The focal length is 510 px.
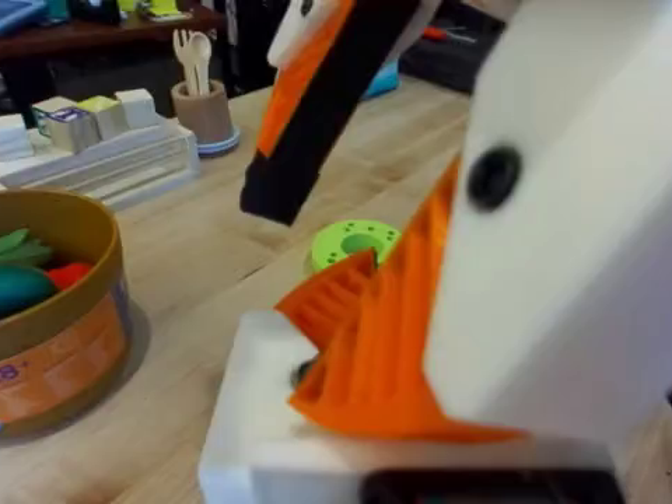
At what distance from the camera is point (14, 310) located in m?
0.290

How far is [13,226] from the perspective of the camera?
0.359 m

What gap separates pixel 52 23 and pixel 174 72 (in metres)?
1.934

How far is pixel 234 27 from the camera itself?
2.692 meters

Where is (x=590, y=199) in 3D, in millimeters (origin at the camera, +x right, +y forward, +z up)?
(31, 60, 6)

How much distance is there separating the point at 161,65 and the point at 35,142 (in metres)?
3.131

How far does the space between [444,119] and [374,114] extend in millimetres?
101

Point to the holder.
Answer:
(252,420)

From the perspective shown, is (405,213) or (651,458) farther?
(405,213)

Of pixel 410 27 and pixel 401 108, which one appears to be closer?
pixel 410 27

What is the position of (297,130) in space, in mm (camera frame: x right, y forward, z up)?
(-14, 191, 45)

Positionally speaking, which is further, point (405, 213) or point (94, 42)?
point (94, 42)

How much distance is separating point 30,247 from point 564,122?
0.373 metres

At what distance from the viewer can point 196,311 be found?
405mm

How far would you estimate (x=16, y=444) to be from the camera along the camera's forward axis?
1.030 feet

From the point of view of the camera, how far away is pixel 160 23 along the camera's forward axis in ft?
4.705

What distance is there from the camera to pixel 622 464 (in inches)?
11.94

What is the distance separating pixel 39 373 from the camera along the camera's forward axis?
0.937 feet
